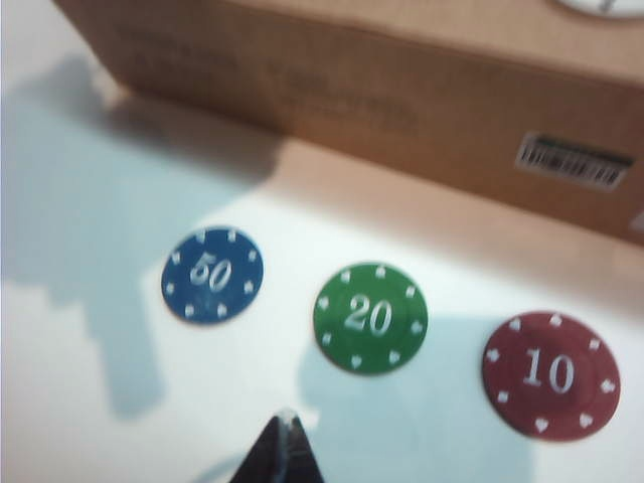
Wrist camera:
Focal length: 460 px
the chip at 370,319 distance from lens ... 154 mm.
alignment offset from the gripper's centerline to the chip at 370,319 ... 22 mm right, 21 mm down.
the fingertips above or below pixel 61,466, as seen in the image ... Above.
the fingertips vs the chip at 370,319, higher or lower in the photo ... Lower.
